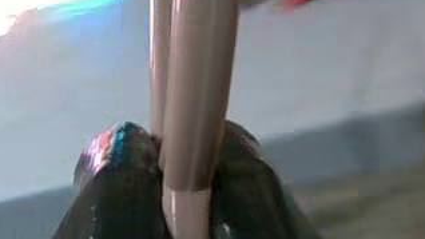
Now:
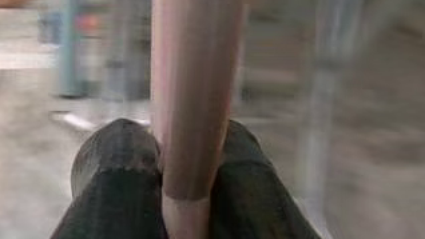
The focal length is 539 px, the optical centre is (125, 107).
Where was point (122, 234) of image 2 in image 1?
on the gripper
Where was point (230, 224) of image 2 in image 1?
on the gripper
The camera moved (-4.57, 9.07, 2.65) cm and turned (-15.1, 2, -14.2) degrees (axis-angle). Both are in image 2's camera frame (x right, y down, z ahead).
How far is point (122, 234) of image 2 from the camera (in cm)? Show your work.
Match in image 1: it moves with the camera, so can't triangulate
Estimated depth ≈ 6.2 cm
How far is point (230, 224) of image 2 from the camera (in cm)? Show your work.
Match in image 1: it moves with the camera, so can't triangulate
Estimated depth ≈ 6.4 cm
